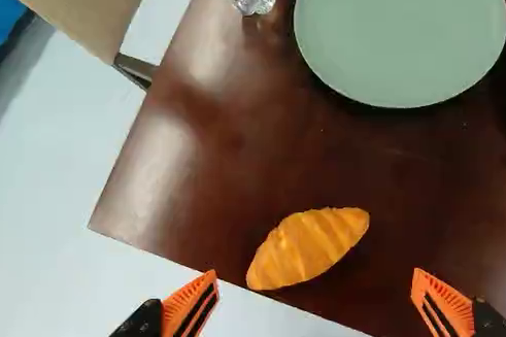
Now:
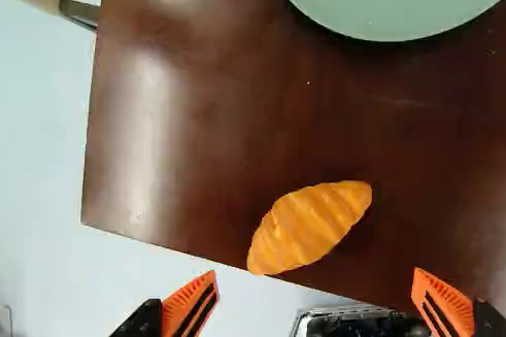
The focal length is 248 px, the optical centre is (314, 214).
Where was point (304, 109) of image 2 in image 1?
[316, 150]
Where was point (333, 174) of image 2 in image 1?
[335, 204]
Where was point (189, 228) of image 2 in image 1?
[195, 242]
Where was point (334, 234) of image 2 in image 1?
[335, 252]
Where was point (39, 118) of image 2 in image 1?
[51, 148]
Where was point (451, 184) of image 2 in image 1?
[437, 222]
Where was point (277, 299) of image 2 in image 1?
out of view
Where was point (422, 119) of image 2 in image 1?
[411, 167]
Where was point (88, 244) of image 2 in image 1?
[56, 278]
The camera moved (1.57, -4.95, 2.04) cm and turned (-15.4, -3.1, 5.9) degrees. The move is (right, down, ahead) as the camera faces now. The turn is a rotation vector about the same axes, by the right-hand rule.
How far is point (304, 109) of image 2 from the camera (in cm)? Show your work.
Same point in image 1: (316, 150)
Lens distortion: small
With the camera's turn undone = (316, 150) rotated by (15.4, 3.1, -5.9) degrees = (319, 71)
Disparity in y = 71 - 109 = -38 px
Pixels from centre = 71 - 214 = -143 px
Depth = (focal length * move down - pixels from centre * move ahead) / disparity = (248 * (-4.95) - (-143) * 2.04) / (-38) = (-1227.6 - (-291.72)) / (-38) = -935.88 / (-38) = 24.6 cm
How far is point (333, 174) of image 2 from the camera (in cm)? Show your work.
Same point in image 1: (335, 204)
Lens distortion: small
With the camera's turn undone = (335, 204) rotated by (15.4, 3.1, -5.9) degrees = (345, 132)
Disparity in y = 132 - 174 = -42 px
Pixels from centre = 132 - 214 = -82 px
Depth = (focal length * move down - pixels from centre * move ahead) / disparity = (248 * (-4.95) - (-82) * 2.04) / (-42) = (-1227.6 - (-167.28)) / (-42) = -1060.32 / (-42) = 25.2 cm
